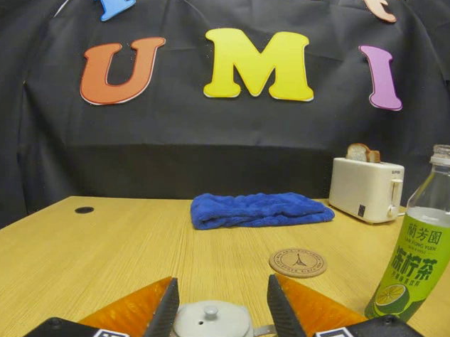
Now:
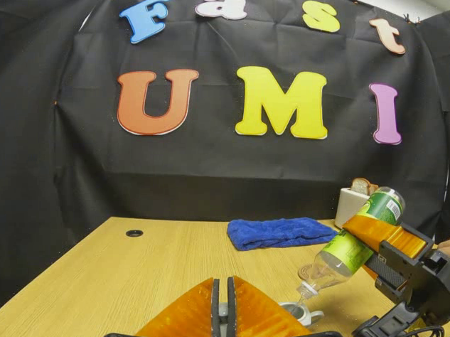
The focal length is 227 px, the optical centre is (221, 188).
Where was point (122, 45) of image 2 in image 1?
[92, 23]
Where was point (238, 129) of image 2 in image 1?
[207, 91]
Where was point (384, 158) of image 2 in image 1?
[383, 130]
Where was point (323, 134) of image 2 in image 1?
[309, 96]
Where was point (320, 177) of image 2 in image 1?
[308, 144]
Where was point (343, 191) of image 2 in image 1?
[337, 160]
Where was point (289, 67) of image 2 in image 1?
[265, 28]
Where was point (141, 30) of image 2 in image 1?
[112, 8]
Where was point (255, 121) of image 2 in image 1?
[227, 83]
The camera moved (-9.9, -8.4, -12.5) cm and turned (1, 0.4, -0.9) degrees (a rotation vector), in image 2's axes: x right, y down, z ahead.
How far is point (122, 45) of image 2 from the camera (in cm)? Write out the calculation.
Same point in image 1: (92, 23)
Lens distortion: too large to triangulate
Depth by eye ~ 69.2 cm
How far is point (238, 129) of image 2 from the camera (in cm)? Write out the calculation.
Same point in image 1: (207, 91)
Lens distortion: too large to triangulate
Depth by eye ~ 74.5 cm
